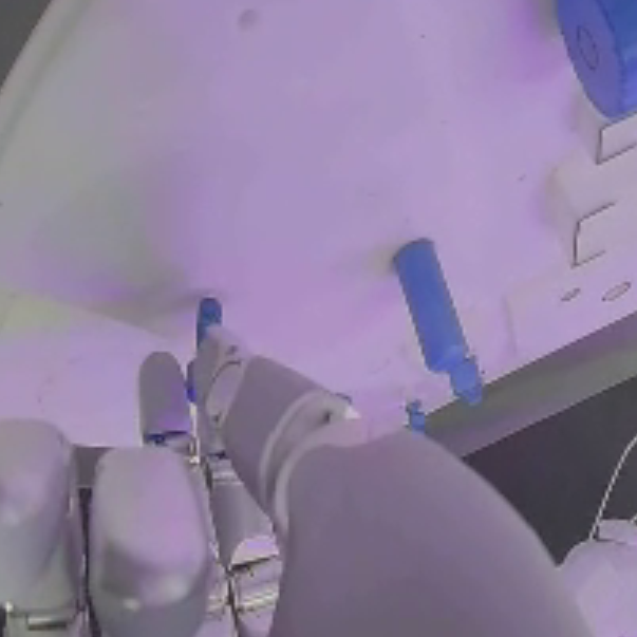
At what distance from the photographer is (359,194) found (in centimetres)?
14.4

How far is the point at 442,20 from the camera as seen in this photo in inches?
4.04

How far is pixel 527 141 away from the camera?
0.15 metres

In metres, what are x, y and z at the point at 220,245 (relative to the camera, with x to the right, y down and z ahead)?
(-0.031, -0.020, 0.139)

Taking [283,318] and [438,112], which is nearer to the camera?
[438,112]

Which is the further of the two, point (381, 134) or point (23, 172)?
point (381, 134)

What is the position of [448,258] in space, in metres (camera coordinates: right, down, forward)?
(0.058, -0.024, 0.193)

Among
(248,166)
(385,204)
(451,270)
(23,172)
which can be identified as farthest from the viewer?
(451,270)

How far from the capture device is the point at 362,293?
193 mm

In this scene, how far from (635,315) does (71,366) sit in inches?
17.90

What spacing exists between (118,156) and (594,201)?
0.17 m

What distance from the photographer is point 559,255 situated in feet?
0.70

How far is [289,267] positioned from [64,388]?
4.50 inches

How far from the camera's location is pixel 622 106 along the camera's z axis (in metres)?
0.09

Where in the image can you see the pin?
[204,321]

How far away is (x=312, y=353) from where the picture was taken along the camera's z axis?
8.66 inches

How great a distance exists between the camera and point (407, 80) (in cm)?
11.5

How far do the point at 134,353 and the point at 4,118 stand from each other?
10.5 centimetres
